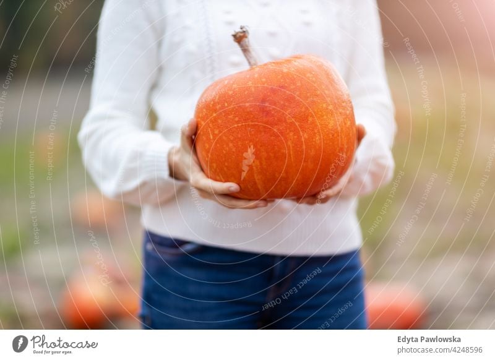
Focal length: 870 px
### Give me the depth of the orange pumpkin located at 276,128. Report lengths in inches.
around 47.7 in

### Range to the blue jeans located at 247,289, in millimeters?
around 1359 mm

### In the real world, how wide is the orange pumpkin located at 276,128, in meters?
around 0.228 m

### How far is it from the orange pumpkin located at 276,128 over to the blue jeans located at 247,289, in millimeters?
around 289 mm

